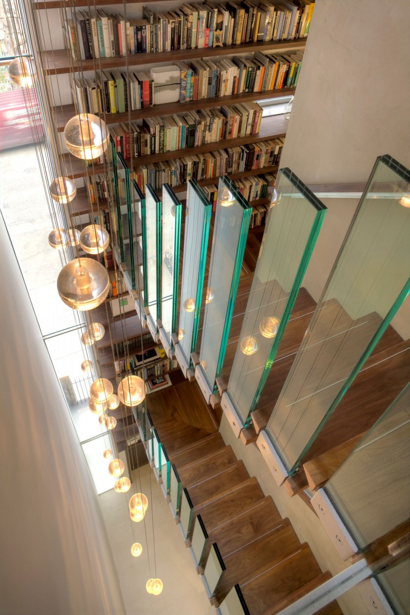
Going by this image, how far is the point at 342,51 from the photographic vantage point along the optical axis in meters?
2.62

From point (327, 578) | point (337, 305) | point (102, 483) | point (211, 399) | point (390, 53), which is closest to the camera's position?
point (337, 305)

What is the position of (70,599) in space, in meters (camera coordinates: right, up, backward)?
(-0.36, -0.78, -1.13)

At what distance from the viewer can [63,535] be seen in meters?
1.44

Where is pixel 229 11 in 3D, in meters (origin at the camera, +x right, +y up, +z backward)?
(0.20, 2.40, -3.46)

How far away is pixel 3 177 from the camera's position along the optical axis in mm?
4703

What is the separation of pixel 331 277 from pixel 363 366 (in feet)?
3.96

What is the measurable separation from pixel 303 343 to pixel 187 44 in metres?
2.83

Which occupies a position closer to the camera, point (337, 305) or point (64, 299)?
point (64, 299)

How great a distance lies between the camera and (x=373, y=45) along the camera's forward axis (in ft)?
7.86

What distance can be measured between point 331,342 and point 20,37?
3066mm

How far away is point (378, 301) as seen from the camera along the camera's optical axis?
1.45 m

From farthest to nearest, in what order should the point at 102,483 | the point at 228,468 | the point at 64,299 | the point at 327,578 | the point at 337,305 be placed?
the point at 102,483
the point at 228,468
the point at 327,578
the point at 337,305
the point at 64,299

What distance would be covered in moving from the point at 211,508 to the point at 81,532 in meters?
2.45

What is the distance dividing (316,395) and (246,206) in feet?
2.99

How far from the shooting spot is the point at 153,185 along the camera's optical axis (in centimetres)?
403

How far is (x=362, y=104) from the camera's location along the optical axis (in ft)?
8.41

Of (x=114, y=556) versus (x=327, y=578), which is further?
(x=114, y=556)

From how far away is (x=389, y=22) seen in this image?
88.8 inches

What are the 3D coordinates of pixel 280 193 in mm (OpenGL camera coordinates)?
(274, 415, -1560)

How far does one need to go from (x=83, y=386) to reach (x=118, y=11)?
468 centimetres

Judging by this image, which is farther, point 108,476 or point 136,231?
point 108,476

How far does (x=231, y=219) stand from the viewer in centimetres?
191
